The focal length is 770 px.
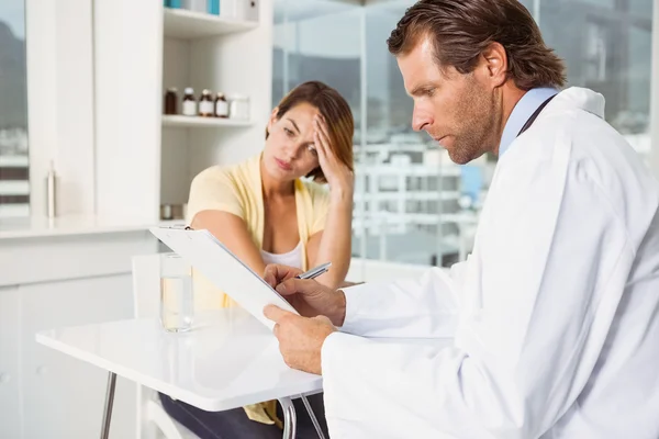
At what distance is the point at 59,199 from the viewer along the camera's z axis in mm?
3078

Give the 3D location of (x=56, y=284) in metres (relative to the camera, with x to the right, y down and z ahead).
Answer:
(-0.91, 0.22, 2.56)

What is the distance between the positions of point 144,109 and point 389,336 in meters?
1.60

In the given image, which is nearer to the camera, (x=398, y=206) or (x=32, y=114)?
(x=32, y=114)

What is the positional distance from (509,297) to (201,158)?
2445 millimetres

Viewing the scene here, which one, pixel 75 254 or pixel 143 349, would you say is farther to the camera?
pixel 75 254

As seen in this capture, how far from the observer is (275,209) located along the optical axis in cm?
232

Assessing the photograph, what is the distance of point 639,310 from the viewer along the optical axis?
1.09 m

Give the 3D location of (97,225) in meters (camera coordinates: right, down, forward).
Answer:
(-0.81, 0.02, 2.68)

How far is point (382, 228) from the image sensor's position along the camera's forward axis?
4730 mm

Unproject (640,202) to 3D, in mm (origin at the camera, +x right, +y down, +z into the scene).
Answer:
(431, -24, 1061)

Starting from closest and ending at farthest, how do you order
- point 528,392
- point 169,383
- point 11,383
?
point 528,392
point 169,383
point 11,383

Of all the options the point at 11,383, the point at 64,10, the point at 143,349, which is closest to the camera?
the point at 143,349

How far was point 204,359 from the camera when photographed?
4.54 feet

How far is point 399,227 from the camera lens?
15.5ft

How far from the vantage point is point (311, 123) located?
2.24m

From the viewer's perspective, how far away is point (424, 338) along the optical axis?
5.19ft

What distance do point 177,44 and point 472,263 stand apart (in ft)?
8.08

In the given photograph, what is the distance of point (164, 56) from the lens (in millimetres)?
3242

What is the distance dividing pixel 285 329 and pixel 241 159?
6.22 feet

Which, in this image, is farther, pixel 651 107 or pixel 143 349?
pixel 651 107

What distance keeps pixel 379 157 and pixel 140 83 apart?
216 centimetres

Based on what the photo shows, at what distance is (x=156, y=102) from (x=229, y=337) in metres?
1.43
